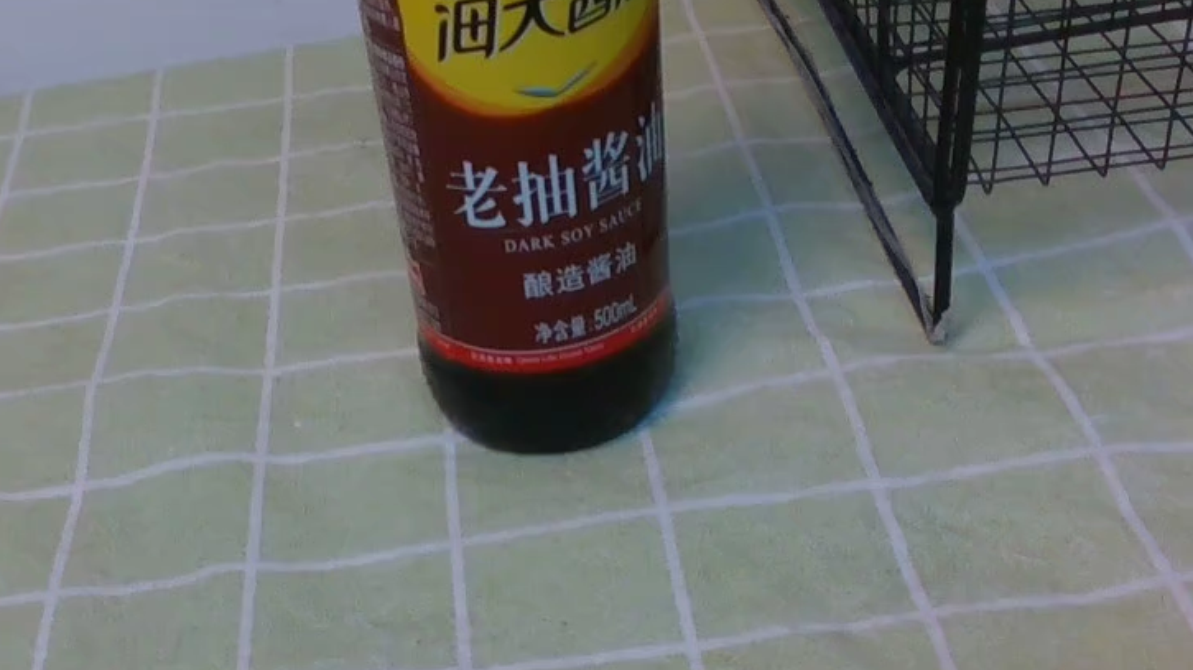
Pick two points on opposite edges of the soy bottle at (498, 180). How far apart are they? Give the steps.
Real span: about 5.9 cm
Edges: (392, 185), (665, 173)
Span in pixels = sqrt((665 - 392)^2 + (185 - 173)^2) = 273 px
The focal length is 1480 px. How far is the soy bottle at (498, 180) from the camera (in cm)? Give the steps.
Distance from the camera = focal length * real span / span in pixels = 1480 * 5.9 / 273 = 32.0 cm
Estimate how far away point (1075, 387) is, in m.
0.352
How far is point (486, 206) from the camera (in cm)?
31.1
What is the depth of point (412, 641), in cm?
32.0
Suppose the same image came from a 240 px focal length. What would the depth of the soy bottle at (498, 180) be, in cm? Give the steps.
Distance from the camera = focal length * real span / span in pixels = 240 * 5.9 / 273 = 5.2 cm
